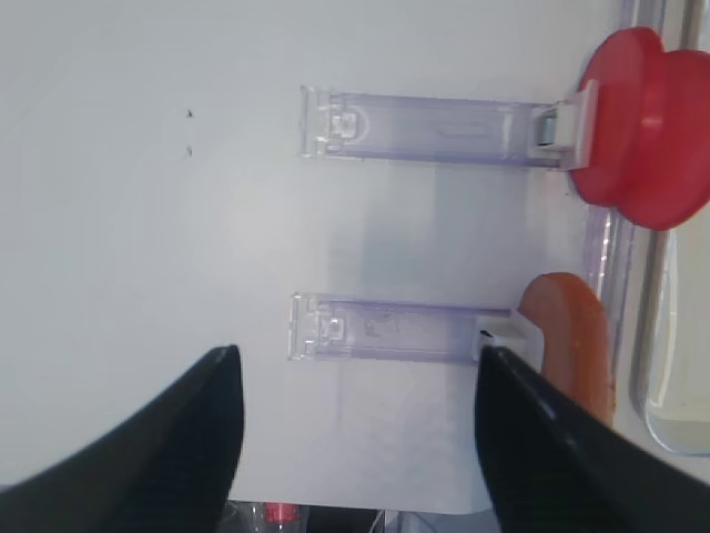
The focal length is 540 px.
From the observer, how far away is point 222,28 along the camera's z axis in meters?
0.297

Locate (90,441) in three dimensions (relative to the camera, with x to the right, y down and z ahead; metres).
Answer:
(-0.157, 0.118, 0.325)

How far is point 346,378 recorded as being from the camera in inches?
12.58

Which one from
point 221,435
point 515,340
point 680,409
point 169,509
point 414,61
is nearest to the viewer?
point 169,509

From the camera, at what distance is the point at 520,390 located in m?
0.095

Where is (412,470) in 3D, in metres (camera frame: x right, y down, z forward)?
(0.033, 0.136, 0.326)

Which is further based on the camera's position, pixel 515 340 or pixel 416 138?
pixel 416 138

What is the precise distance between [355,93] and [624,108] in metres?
0.135

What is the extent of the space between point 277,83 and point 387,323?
149 millimetres

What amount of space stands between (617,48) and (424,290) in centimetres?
15.4

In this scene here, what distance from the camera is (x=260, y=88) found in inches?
11.84

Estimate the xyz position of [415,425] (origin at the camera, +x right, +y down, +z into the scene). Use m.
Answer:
(0.035, 0.109, 0.323)

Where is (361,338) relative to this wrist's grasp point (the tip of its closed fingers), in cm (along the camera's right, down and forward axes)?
(0.2, 2.8, 19.5)

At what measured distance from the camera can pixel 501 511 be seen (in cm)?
10.3

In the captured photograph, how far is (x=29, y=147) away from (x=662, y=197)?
32.6cm

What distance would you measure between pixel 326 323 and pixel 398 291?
46 millimetres

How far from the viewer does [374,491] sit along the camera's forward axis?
1.074ft

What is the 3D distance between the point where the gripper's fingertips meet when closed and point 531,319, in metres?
0.175

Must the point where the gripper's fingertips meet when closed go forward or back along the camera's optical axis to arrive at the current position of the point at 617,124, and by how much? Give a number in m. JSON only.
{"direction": "forward", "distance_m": 0.116}

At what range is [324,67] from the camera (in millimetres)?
299

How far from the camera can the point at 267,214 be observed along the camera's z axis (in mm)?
309

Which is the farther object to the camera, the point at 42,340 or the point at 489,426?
the point at 42,340

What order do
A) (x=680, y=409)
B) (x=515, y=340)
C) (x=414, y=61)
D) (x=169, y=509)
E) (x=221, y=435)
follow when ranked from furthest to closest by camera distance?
(x=680, y=409) > (x=414, y=61) > (x=515, y=340) > (x=221, y=435) > (x=169, y=509)

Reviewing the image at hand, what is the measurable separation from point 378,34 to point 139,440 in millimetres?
262

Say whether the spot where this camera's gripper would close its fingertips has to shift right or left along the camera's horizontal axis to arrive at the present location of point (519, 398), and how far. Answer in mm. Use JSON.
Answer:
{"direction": "right", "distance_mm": 27}

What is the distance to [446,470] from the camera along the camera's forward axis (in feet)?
1.068
